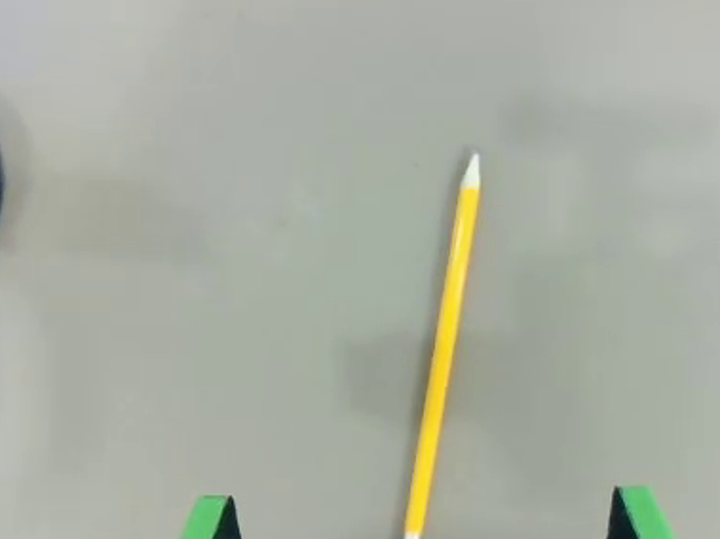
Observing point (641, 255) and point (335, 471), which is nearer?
point (641, 255)

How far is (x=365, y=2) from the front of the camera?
270mm

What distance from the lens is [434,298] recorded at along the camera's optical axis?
28.3 cm

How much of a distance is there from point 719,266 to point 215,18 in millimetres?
240

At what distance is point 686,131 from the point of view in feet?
0.866

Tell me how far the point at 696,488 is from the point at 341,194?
0.690 feet

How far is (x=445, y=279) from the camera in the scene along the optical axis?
278 millimetres

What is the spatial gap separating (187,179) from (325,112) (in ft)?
0.213

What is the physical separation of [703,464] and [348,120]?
0.221 meters

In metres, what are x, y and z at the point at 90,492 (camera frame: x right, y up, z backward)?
(-0.134, -0.107, -0.309)

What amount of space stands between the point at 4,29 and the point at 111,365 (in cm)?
16.8

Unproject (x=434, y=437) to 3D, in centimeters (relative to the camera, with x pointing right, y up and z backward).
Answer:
(3.1, -7.1, -28.4)

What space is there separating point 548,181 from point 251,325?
0.451ft

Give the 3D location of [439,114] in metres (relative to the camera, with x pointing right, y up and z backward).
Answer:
(0.032, 0.063, -0.273)

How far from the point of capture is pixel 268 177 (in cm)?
28.3

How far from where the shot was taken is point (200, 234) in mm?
288

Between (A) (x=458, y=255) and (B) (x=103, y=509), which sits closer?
(A) (x=458, y=255)

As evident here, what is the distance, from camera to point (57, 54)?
0.284 metres

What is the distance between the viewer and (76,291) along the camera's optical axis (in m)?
0.296

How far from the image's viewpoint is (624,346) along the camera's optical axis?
10.94 inches
